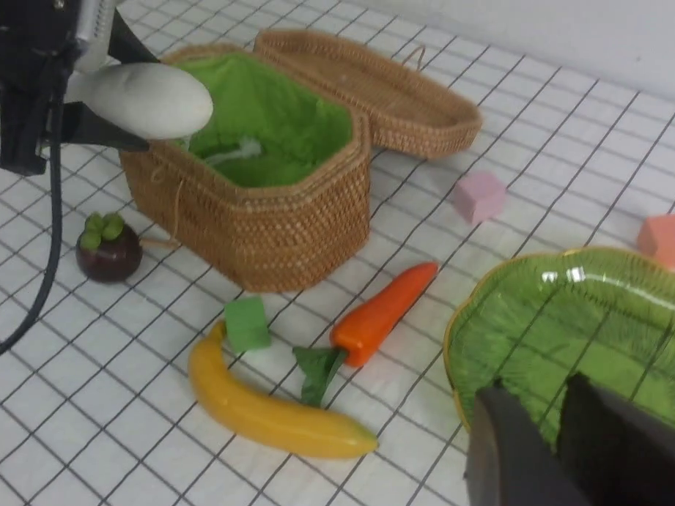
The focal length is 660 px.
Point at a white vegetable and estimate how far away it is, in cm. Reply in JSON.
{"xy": [144, 96], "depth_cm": 42.2}
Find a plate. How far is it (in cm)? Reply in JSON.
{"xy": [583, 310], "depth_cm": 59.2}
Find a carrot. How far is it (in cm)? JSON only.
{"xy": [362, 330], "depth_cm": 56.5}
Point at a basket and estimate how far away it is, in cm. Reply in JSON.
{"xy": [388, 96], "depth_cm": 77.4}
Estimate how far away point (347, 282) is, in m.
0.645
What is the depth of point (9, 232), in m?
0.743
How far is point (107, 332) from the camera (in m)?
0.635
